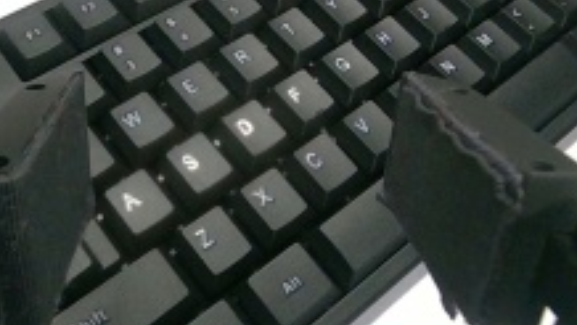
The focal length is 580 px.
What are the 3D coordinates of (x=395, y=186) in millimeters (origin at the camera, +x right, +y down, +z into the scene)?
(20, 5, 113)

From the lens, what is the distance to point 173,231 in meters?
0.14

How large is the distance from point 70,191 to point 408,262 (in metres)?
0.09

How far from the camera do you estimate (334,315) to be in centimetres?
14.3

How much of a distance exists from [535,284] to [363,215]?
0.07m

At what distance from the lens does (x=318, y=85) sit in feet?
0.56

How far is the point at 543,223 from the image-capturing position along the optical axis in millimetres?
82

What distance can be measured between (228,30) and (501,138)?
101mm

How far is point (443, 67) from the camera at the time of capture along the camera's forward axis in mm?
183

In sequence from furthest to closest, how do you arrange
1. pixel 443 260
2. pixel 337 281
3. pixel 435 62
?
pixel 435 62, pixel 337 281, pixel 443 260

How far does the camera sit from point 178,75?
0.518ft

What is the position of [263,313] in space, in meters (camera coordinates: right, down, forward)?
(-0.006, 0.036, 0.135)

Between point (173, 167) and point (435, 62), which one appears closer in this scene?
point (173, 167)

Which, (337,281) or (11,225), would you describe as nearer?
(11,225)

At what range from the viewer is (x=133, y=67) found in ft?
0.51

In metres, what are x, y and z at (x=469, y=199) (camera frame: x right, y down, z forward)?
(0.026, 0.006, 0.090)

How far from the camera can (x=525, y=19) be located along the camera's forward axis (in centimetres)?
20.0

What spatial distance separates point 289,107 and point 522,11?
92 mm

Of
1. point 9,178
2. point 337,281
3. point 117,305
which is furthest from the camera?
point 337,281

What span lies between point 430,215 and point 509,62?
4.27 inches

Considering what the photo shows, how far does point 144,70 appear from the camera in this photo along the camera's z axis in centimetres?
15.6

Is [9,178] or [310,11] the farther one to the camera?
[310,11]
